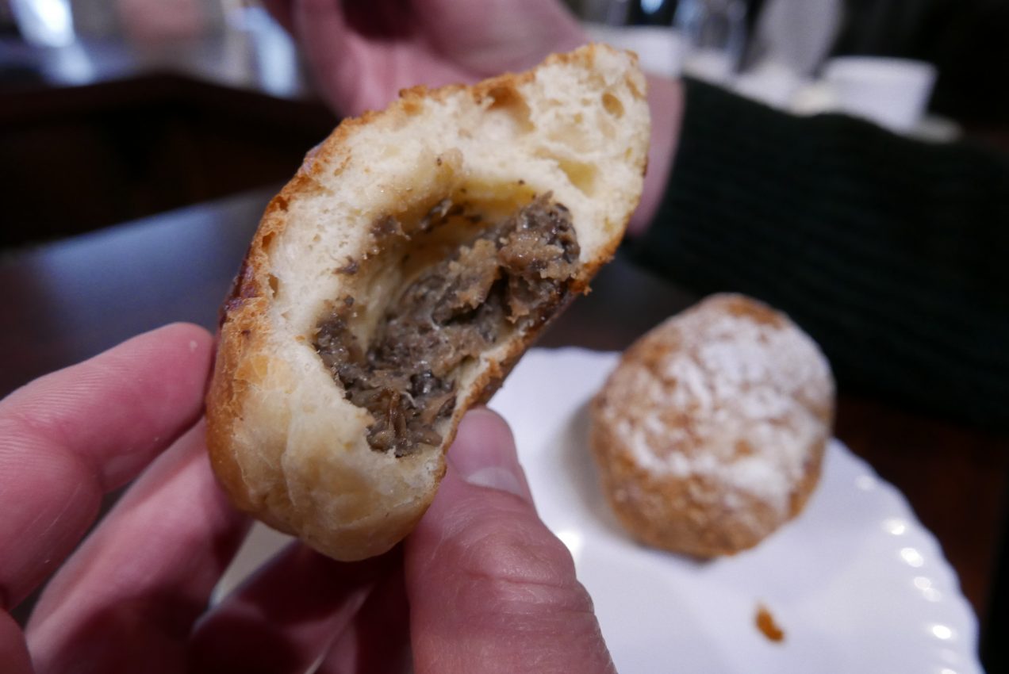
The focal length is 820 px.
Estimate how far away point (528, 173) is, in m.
0.213
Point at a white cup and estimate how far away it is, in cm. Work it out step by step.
Position in the image: (881, 89)
Edge pixels: (823, 78), (928, 98)
Size in pixels = sqrt((928 - 823)**2 + (98 - 78)**2) = 107 px
Actual size ~ 8.0 cm
Depth = focal length * actual size / size in pixels = 820 * 8.0 / 107 = 61.3 cm
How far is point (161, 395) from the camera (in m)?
0.227
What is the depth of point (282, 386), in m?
0.176
